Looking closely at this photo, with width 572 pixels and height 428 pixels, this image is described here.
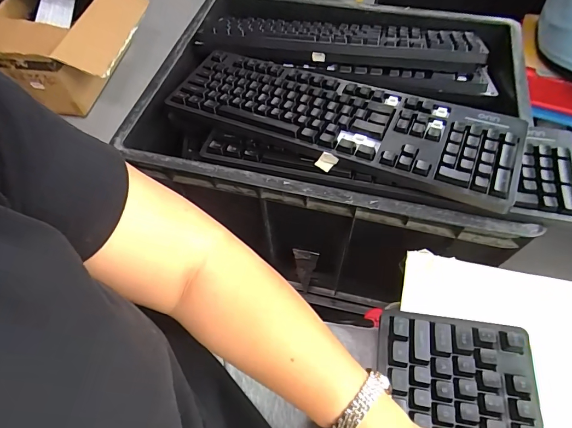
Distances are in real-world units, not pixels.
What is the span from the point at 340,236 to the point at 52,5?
183.6 cm

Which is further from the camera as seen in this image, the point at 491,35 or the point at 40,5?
the point at 40,5

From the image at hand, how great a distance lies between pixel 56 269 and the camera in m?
0.16

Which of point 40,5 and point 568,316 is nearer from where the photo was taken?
point 568,316

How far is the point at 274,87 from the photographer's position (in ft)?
1.64

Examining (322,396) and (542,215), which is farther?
(542,215)

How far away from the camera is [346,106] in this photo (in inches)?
18.46

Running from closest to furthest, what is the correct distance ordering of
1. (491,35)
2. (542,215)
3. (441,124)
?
(542,215) < (441,124) < (491,35)

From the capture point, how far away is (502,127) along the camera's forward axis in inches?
16.79

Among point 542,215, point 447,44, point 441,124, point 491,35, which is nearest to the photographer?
point 542,215

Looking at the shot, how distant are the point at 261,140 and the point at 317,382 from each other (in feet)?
0.97

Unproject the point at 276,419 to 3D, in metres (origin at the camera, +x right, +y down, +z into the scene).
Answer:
(-0.010, 0.214, 0.382)

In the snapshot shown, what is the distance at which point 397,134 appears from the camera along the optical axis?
1.447ft

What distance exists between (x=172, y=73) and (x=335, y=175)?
0.33 meters

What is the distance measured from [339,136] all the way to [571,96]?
0.80m

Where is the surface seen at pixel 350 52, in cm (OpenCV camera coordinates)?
(9.8, -24.5, 55.5)

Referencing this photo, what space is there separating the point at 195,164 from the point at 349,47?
295 millimetres

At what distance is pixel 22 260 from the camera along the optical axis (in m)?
0.15

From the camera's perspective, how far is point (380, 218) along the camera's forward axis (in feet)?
1.50

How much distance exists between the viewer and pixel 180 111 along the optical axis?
503 millimetres

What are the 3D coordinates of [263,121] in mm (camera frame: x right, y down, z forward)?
(-29, -118, 466)

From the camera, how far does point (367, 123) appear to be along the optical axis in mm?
449

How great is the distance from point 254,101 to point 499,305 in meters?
0.39
